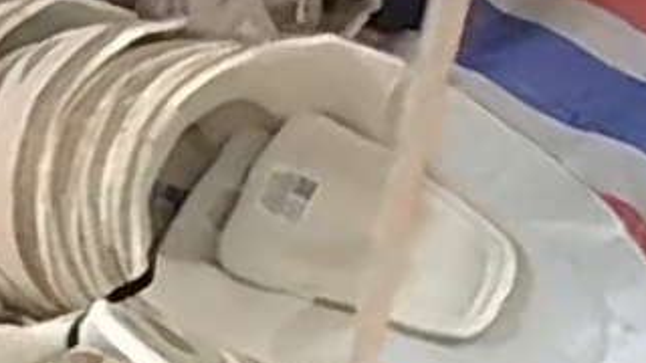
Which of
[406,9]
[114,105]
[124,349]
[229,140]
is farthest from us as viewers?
[406,9]

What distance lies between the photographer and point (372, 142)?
632 millimetres

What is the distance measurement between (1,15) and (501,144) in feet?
0.80

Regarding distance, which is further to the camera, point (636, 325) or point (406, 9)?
point (406, 9)

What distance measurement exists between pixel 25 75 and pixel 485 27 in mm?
466

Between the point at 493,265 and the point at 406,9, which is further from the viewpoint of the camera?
the point at 406,9

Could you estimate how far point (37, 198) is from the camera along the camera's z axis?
1.968 feet

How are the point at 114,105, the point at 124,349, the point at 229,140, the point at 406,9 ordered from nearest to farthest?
the point at 124,349 < the point at 114,105 < the point at 229,140 < the point at 406,9

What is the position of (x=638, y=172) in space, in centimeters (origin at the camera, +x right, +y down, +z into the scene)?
(22.0, -0.6, 91.1)

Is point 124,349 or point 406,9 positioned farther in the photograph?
point 406,9

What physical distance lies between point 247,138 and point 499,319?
0.503 ft

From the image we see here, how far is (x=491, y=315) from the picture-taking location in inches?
24.53

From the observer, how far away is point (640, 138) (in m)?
0.94

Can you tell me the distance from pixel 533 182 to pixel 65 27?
0.24 meters

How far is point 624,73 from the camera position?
3.185 feet

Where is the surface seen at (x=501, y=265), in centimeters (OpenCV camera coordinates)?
(8.4, 4.0, 62.7)

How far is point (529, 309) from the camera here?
0.63m

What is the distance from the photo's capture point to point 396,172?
632mm

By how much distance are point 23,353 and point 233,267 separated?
0.13m

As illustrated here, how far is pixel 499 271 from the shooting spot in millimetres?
626

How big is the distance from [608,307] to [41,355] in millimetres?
260

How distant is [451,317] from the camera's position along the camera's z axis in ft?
2.04

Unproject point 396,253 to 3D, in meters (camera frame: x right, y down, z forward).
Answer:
(0.035, 0.034, 0.631)
